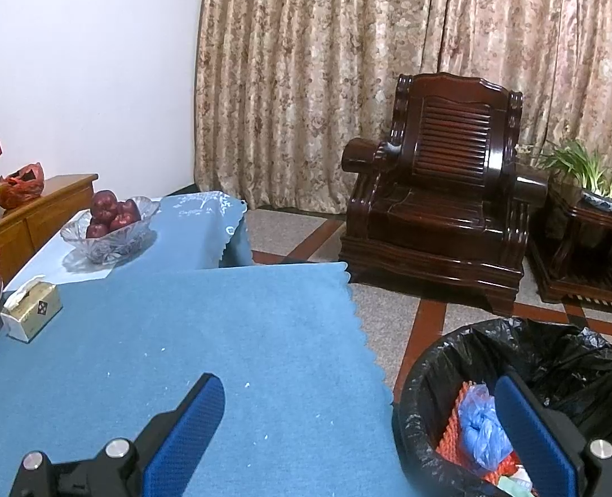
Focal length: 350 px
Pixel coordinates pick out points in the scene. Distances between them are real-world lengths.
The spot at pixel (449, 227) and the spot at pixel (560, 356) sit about 0.97 meters from each other.
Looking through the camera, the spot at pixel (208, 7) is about 2.17 meters away.
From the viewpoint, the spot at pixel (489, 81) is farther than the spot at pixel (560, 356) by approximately 1.26 meters.
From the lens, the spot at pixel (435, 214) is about 1.42 meters away.
